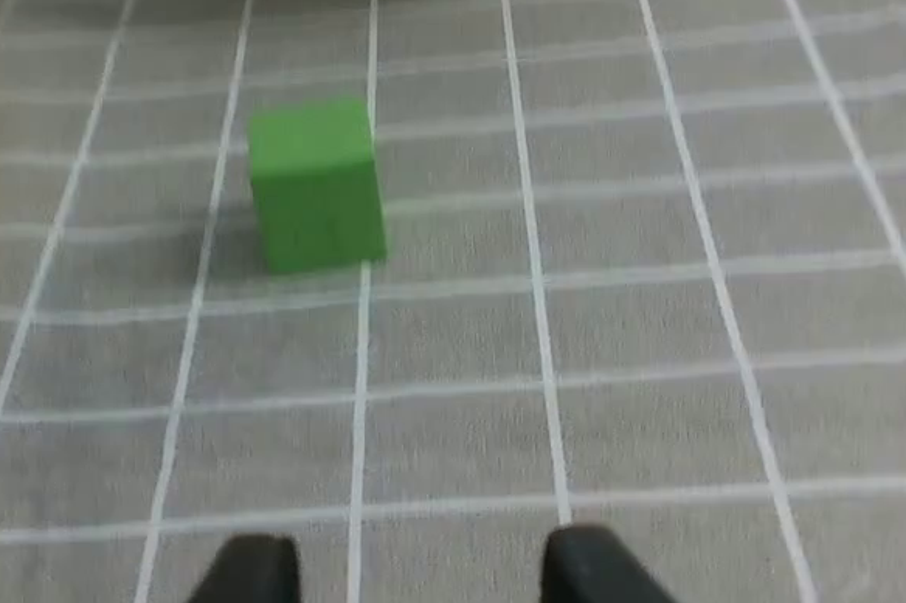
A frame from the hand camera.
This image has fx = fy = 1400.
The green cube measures 3.4 cm across.
